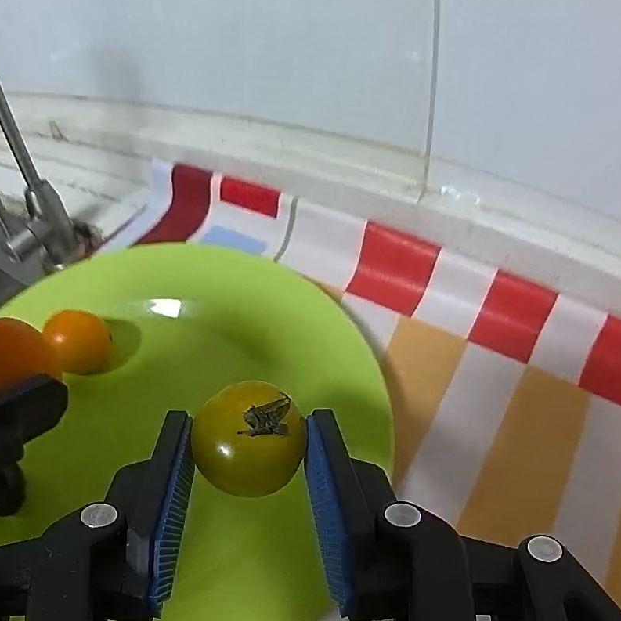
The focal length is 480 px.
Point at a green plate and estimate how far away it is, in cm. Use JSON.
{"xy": [200, 319], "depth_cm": 24.0}
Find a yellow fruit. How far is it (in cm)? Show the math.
Pixel: (248, 436)
Edge pixels: (202, 473), (296, 408)
Span in pixels = √((296 - 202)² + (473 - 408)²) = 114 px
Physical span ≈ 2.7 cm
Depth = focal length · physical span / span in pixels = 480 · 2.7 / 114 = 11.4 cm
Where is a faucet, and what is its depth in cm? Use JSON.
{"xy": [48, 232], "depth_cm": 30.2}
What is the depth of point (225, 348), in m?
0.23
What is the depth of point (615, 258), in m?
0.19
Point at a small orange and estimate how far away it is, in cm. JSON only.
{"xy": [5, 352], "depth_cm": 13.9}
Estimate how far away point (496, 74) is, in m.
0.17
